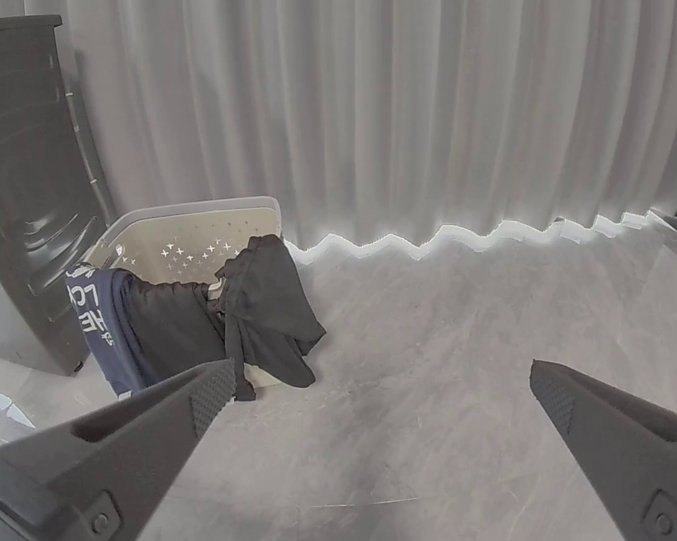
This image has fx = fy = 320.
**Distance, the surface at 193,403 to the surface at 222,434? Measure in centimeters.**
66.4

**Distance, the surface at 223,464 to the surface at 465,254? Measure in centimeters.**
91.7

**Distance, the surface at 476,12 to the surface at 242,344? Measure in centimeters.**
99.1

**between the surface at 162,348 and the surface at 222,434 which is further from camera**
surface at 222,434

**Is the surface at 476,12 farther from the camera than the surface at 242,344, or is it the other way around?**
surface at 476,12

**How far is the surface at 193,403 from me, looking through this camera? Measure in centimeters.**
9.5

